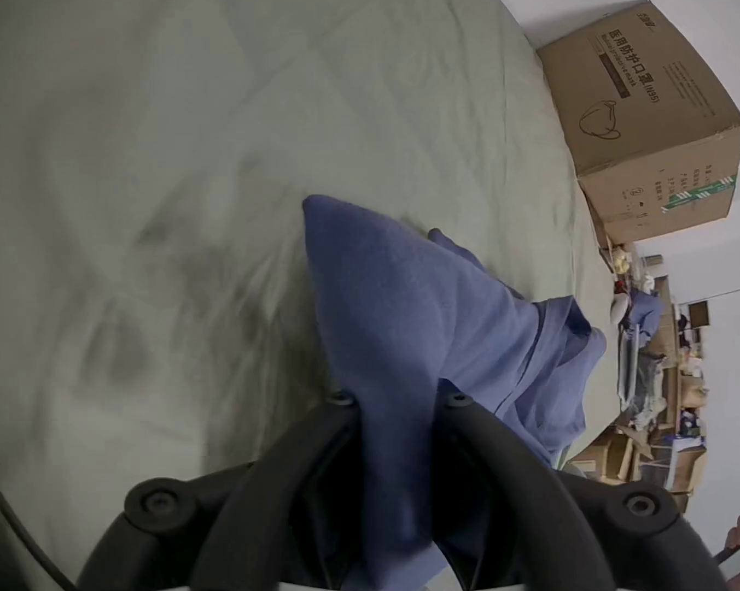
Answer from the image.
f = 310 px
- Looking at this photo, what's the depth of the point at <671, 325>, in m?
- Around 1.119 m
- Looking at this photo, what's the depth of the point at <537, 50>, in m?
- Around 0.744 m
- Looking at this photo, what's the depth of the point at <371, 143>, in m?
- Around 0.175 m
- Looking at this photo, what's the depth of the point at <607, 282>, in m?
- Around 0.677 m
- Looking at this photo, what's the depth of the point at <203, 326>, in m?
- Around 0.112 m
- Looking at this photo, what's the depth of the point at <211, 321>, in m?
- Around 0.115 m
